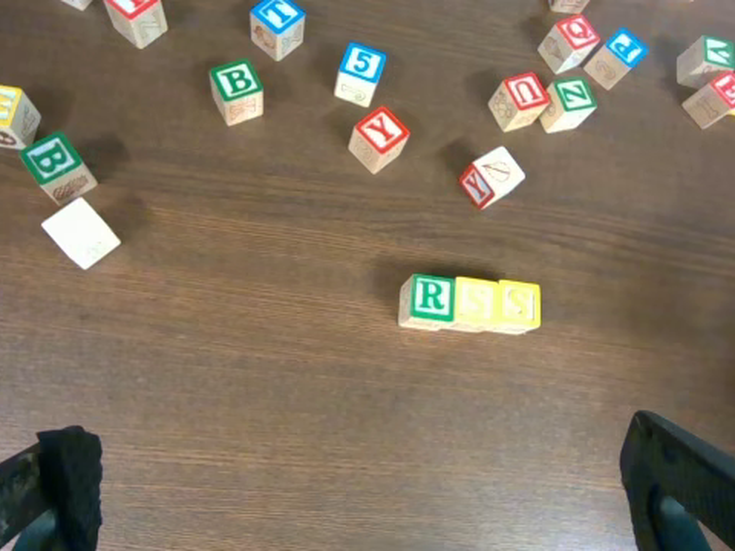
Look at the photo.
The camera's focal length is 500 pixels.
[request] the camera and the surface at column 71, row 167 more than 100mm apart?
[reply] yes
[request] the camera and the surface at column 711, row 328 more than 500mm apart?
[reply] no
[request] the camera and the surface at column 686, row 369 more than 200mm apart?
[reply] yes
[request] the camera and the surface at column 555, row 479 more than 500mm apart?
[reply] no
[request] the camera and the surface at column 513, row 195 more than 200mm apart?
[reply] yes
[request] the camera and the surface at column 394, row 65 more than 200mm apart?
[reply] yes
